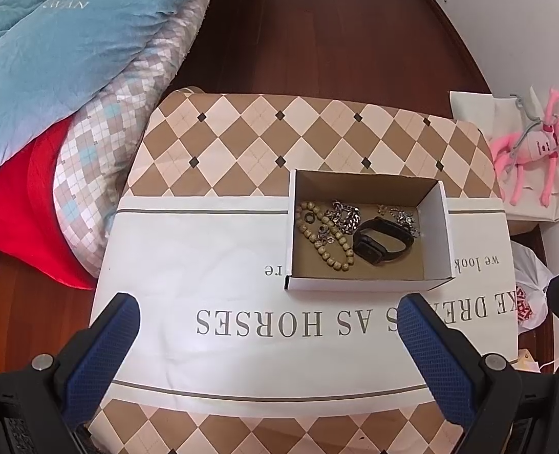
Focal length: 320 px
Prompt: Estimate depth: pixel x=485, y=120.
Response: 77.2 cm

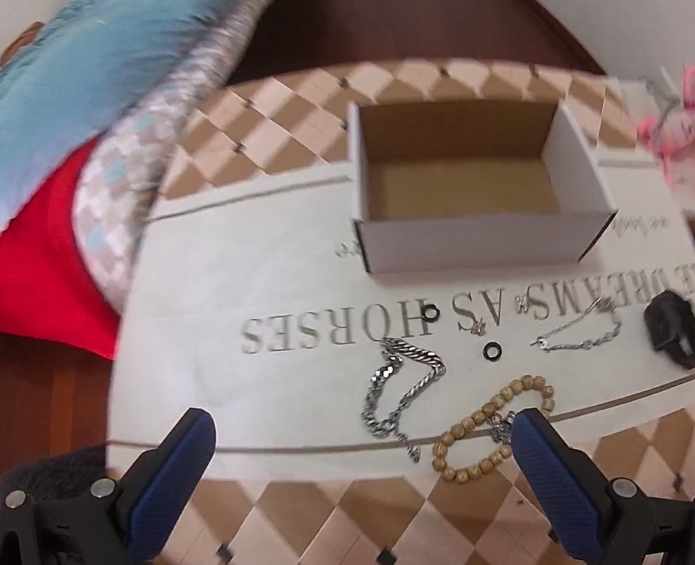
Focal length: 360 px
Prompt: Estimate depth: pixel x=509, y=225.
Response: 21.3 cm

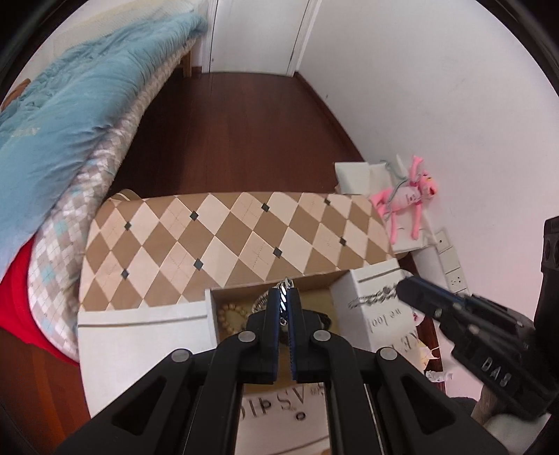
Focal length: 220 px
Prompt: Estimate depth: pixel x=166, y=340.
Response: 23.3 cm

